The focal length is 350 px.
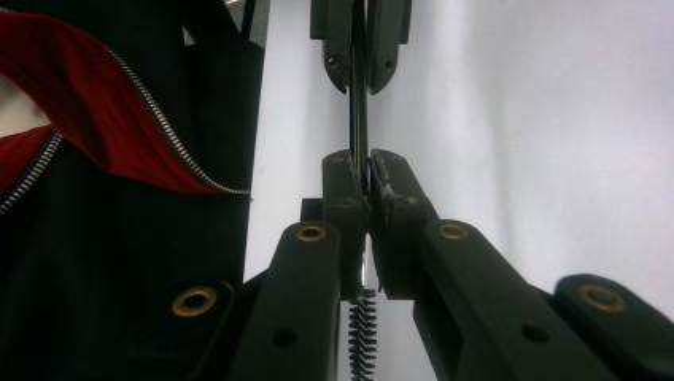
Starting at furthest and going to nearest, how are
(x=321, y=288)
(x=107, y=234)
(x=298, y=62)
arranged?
(x=298, y=62)
(x=107, y=234)
(x=321, y=288)

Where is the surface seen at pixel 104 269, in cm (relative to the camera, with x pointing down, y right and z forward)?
(4.4, -13.0, 19.2)

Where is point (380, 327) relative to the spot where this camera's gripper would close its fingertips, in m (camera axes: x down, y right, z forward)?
(0.062, 0.013, 0.059)

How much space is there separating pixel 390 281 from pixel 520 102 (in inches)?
5.59

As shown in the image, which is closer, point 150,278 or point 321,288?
point 321,288

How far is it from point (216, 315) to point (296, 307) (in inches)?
0.51

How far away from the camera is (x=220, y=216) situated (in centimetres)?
22.2

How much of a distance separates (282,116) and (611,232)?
0.189 m

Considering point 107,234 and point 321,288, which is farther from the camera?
point 107,234

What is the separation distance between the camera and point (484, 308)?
5.5 cm

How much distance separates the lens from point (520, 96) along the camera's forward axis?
0.588 feet

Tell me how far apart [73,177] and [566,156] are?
26.0 centimetres

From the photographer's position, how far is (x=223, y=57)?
0.942 feet

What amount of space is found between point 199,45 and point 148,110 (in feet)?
0.426

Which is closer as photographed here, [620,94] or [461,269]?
[461,269]

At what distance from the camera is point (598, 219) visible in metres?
0.152

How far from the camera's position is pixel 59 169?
19.1 centimetres

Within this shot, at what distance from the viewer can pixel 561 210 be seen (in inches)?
6.22

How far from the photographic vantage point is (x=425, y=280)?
78 millimetres

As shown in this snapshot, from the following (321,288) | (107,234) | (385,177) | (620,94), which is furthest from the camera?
(107,234)

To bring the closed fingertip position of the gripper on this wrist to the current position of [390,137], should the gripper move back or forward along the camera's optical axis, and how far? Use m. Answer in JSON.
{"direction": "forward", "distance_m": 0.087}

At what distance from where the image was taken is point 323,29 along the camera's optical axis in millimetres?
120

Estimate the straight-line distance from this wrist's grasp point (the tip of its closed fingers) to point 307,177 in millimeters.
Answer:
104

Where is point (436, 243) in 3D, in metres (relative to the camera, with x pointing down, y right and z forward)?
(0.011, 0.021, 0.072)

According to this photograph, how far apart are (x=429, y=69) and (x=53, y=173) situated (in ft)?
0.724

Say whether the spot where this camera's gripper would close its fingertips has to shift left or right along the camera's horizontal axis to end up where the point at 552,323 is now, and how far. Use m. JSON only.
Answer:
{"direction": "right", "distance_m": 0.024}

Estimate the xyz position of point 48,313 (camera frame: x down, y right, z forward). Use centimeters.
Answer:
(6.3, -14.7, 17.5)
